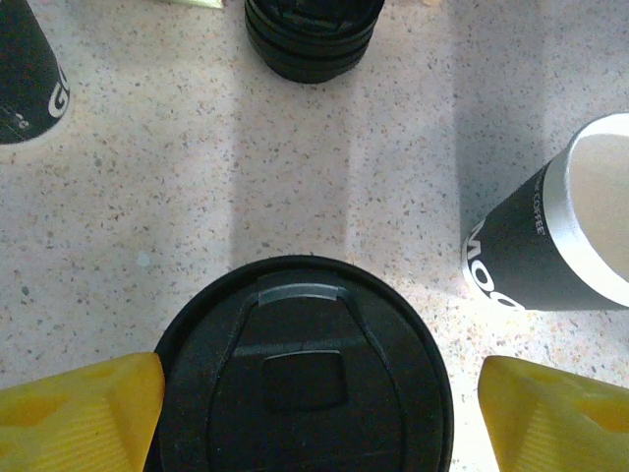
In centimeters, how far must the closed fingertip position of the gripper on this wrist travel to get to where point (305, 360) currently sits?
0.7

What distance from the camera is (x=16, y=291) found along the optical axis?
0.211m

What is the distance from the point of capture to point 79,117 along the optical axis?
9.71 inches

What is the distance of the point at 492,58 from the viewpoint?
0.313 metres

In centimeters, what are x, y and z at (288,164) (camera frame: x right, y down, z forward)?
(-1.7, -4.7, 25.8)

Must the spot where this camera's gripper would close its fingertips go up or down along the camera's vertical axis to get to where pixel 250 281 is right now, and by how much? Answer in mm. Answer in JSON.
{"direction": "up", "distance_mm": 21}

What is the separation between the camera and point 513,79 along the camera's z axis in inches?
12.19

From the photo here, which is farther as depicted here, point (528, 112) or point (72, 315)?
point (528, 112)

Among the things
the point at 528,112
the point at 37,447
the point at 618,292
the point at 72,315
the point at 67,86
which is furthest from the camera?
the point at 528,112

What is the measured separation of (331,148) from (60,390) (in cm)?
22.3

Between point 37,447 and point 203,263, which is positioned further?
point 203,263

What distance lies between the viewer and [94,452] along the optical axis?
0.068 m

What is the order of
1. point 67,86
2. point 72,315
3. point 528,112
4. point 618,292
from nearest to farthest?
point 618,292 → point 72,315 → point 67,86 → point 528,112

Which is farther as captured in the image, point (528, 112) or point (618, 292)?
point (528, 112)

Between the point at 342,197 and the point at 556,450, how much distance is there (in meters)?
0.202

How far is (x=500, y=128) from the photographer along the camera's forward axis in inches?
11.52

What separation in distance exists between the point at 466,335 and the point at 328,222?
0.369 feet

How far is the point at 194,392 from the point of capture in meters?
0.094

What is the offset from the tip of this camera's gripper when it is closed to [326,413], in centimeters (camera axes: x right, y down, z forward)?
(0.2, 1.0, 0.2)

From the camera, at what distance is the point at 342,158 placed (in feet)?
0.869

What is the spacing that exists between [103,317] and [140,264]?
35 mm

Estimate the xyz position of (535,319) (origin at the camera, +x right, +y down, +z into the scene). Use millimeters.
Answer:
(145, 55, 249)

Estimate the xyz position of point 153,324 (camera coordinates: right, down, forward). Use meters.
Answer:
(-0.091, 0.051, 0.216)

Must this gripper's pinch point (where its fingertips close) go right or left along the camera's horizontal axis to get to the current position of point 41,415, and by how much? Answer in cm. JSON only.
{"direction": "left", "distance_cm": 5.3}

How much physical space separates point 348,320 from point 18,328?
0.658ft

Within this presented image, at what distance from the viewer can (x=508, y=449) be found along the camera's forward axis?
0.080 metres

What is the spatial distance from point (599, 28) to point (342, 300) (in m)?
0.401
